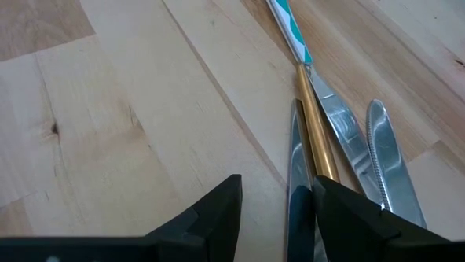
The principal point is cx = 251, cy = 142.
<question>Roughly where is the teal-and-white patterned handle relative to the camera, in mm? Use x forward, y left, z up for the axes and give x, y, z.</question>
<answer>(153, -20, 77)</answer>
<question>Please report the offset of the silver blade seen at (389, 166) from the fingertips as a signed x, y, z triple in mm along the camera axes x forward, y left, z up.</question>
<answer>(13, -55, 7)</answer>
